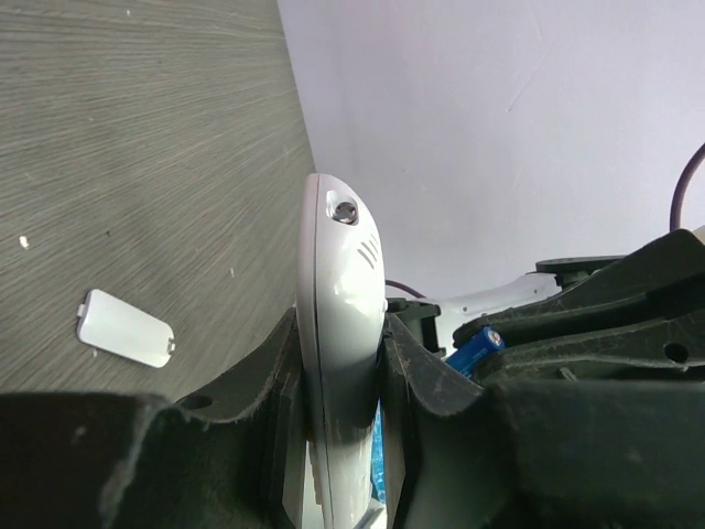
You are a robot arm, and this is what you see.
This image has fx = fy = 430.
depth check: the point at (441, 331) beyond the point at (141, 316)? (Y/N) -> Y
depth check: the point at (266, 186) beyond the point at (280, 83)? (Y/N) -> N
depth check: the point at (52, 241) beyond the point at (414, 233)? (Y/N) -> N
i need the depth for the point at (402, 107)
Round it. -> approx. 0.65 meters
